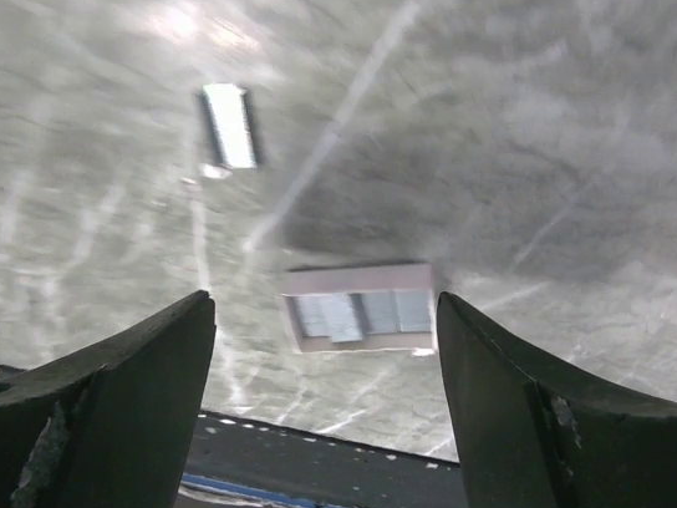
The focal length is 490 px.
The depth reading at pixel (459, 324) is 11.6 cm.
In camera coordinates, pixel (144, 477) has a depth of 9.8 cm.
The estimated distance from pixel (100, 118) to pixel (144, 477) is 11.1 cm.
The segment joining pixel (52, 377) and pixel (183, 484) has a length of 23.1 cm.
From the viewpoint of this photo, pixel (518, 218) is 15.8 cm away.
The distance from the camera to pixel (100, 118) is 15.5 cm.
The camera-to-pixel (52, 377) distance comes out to 8.1 cm.
